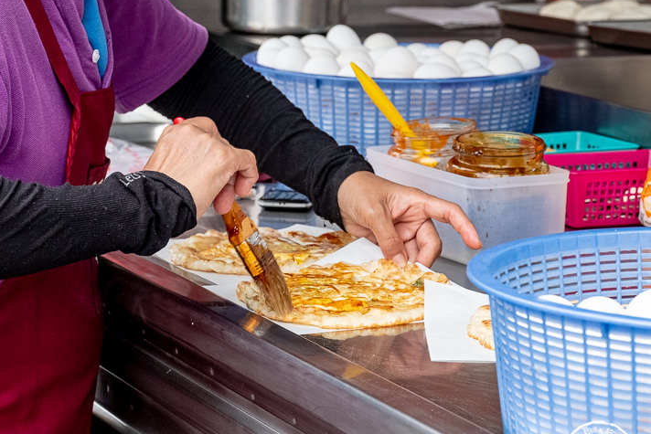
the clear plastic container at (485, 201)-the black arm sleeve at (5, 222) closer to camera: The black arm sleeve
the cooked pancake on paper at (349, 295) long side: 0.20 meters
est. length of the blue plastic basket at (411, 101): 0.35 meters
